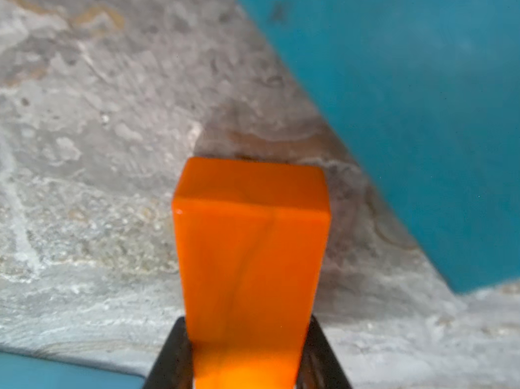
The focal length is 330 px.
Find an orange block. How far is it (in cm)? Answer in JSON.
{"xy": [251, 211], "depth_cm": 6.0}
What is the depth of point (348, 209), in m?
0.073
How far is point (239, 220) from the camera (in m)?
0.060
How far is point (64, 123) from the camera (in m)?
0.074
